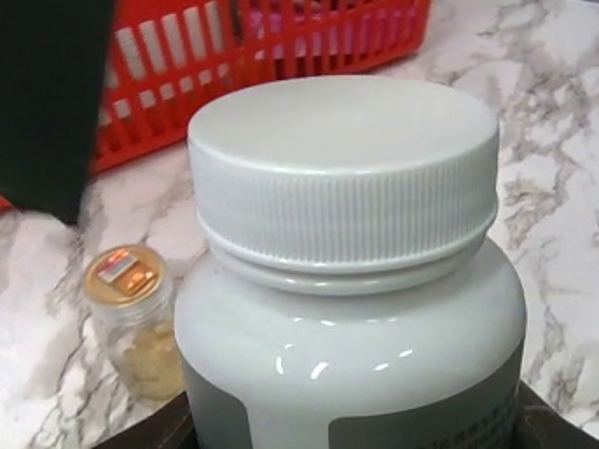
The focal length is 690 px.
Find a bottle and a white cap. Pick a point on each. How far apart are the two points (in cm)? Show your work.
Bottle: pixel (350, 315), depth ≈ 8.1 cm
White cap: pixel (343, 172), depth ≈ 7.1 cm
Offset in the image plane ≈ 1.5 cm
Depth offset = 8.1 − 7.1 = 1.0 cm
Straight-line distance = √(offset in the image plane² + depth offset²) = √(1.5² + 1.0²) = 1.8 cm
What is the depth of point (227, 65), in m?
0.49
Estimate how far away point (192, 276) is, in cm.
9.5
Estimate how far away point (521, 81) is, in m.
0.57
